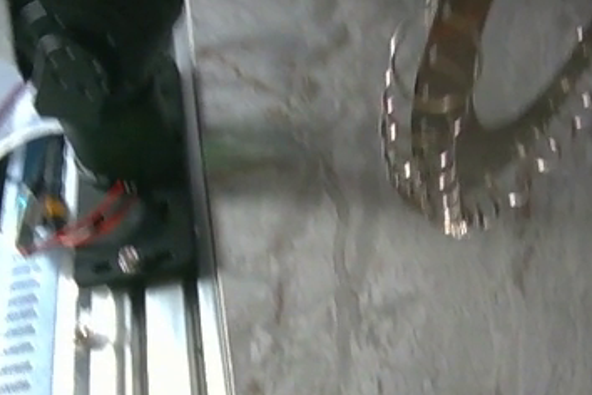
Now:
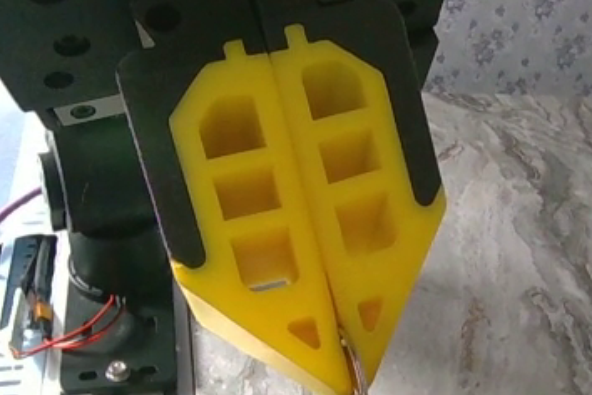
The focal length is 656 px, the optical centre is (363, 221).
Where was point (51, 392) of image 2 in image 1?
[66, 290]
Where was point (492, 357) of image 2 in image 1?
[554, 202]
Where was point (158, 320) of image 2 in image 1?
[171, 203]
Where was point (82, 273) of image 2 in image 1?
[86, 160]
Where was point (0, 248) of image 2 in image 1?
[12, 153]
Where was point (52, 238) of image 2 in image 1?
[61, 133]
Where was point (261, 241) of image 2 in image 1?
moved
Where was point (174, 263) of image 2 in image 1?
moved
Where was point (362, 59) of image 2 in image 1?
moved
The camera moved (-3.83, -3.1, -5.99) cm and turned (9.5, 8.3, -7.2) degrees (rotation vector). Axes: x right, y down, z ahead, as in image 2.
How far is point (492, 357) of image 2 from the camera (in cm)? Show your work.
Same point in image 1: (554, 202)
Lens distortion: small
Without the rotation = (554, 202) rotated by (-9.5, -8.3, 7.2) degrees = (450, 328)
Parallax in x = 450 - 492 = -42 px
Pixels from centre = 450 - 363 = 87 px
Depth = (focal length * move right - pixels from centre * move ahead) / parallax = (656 * (-3.83) - 87 * (-5.99)) / (-42) = (-2512.48 - (-521.13)) / (-42) = -1991.35 / (-42) = 47.4 cm
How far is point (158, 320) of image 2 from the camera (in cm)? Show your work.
Same point in image 1: (171, 203)
Lens distortion: small
Without the rotation = (171, 203) rotated by (-9.5, -8.3, 7.2) degrees = (58, 282)
Parallax in x = 58 - 158 = -100 px
Pixels from centre = 58 - 363 = -305 px
Depth = (focal length * move right - pixels from centre * move ahead) / parallax = (656 * (-3.83) - (-305) * (-5.99)) / (-100) = (-2512.48 - 1826.95) / (-100) = -4339.43 / (-100) = 43.4 cm
